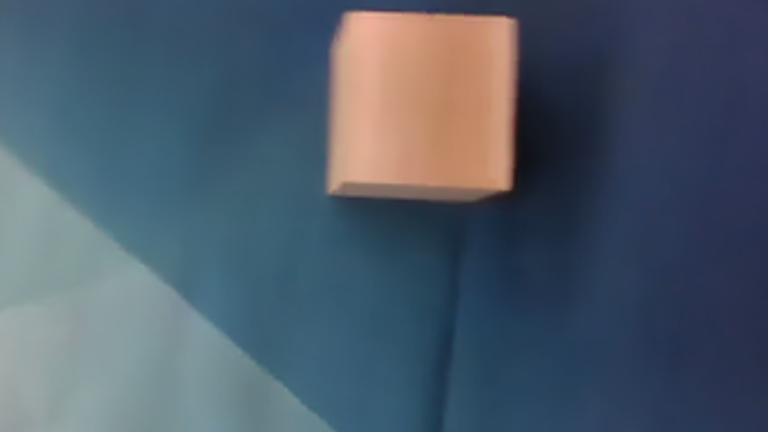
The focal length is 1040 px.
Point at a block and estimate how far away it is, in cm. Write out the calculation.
Pixel: (423, 68)
Edge pixels: (330, 103), (513, 110)
Apparent size = √((513 − 330)² + (110 − 103)²) = 183 px
True size ≈ 6.7 cm
Distance = focal length × true size / apparent size = 1040 × 6.7 / 183 = 38.1 cm
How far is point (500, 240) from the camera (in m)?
0.431
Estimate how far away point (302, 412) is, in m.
0.429
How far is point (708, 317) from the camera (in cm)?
43.1
